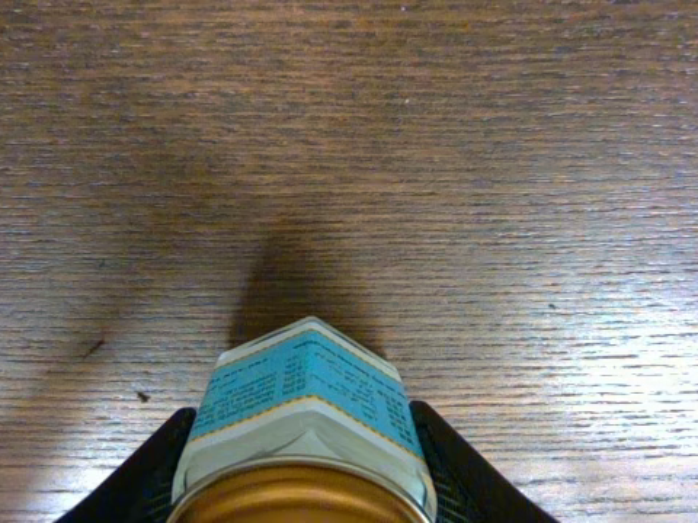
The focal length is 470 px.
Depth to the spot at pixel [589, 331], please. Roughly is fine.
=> 11 centimetres
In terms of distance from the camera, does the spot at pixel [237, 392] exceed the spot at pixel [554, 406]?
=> nope
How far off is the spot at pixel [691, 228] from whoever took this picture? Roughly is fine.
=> 10 centimetres
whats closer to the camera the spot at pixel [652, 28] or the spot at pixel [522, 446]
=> the spot at pixel [652, 28]
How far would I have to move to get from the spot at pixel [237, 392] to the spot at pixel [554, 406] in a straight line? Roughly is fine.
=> 8 centimetres
